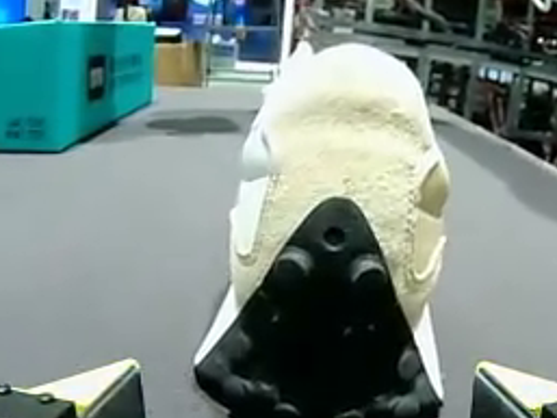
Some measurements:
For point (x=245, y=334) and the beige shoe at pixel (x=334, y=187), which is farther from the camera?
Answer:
point (x=245, y=334)
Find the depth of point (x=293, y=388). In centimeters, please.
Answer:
13.8 centimeters
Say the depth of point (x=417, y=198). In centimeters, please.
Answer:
12.4 centimeters
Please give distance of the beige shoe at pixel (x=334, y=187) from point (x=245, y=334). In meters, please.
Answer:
0.058 meters
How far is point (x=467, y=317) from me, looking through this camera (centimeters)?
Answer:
21.6 centimeters
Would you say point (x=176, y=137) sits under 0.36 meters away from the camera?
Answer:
nope
